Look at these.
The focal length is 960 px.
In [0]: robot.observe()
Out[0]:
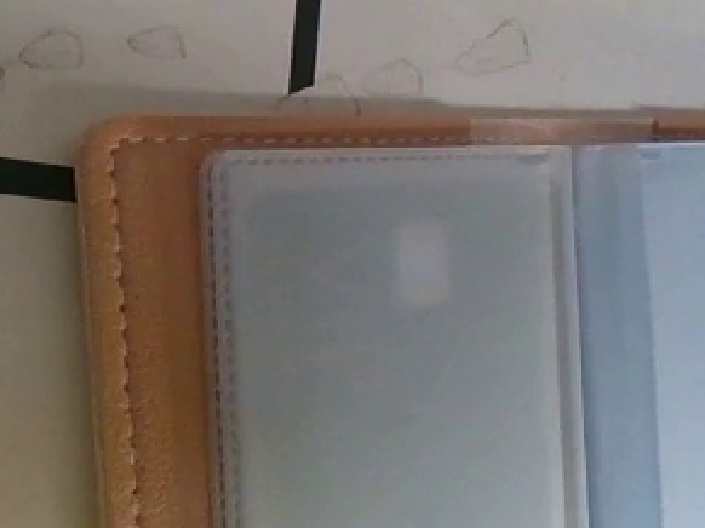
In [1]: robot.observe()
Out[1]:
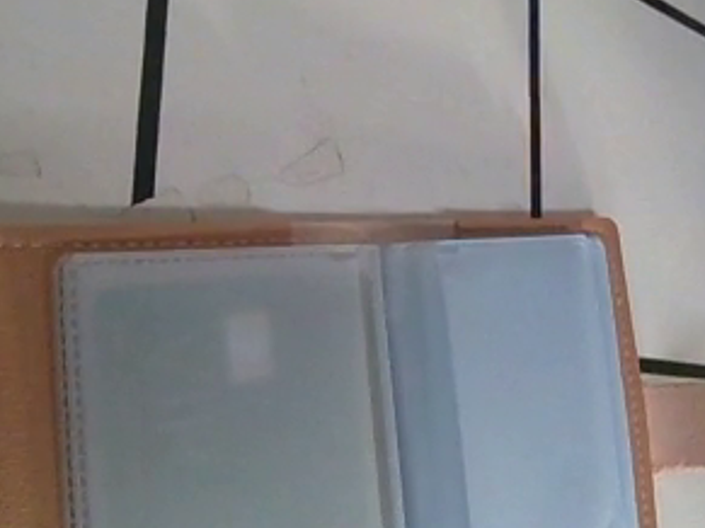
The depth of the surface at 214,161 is 158 millimetres.
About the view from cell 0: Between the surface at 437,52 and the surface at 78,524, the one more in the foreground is the surface at 78,524.
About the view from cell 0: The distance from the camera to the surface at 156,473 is 108 millimetres.
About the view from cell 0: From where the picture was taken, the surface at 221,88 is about 119 millimetres away.
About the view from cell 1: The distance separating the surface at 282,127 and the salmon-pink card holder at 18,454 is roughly 73 millimetres.
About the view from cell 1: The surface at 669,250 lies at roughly 254 millimetres from the camera.
